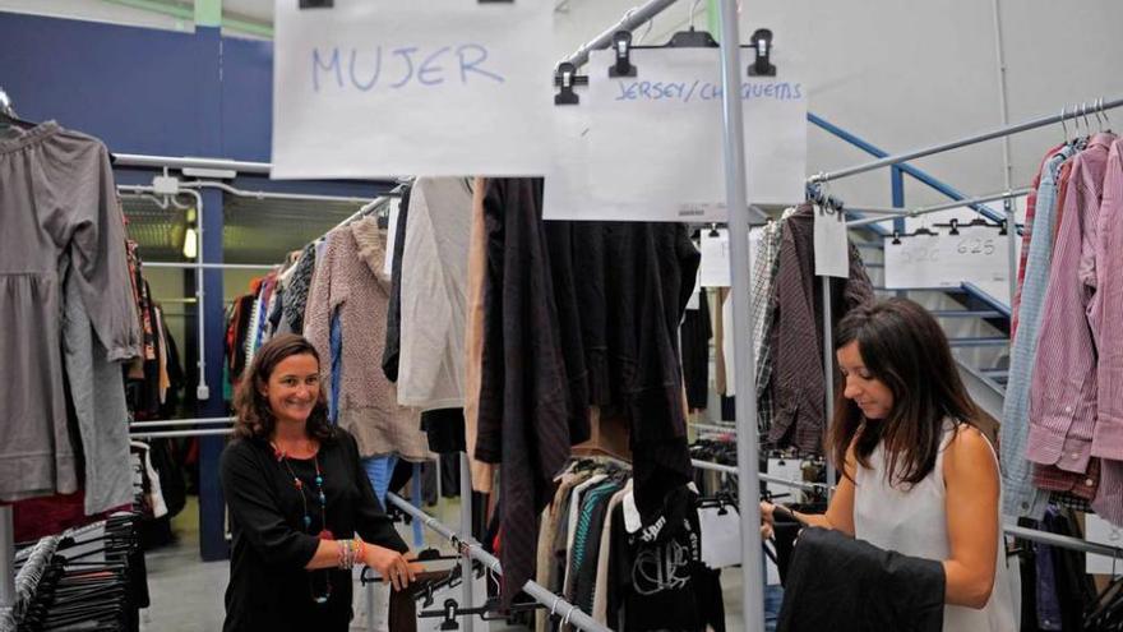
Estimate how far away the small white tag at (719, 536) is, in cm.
229.1
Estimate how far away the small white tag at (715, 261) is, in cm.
394.3
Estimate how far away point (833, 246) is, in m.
3.05
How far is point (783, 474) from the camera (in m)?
4.30
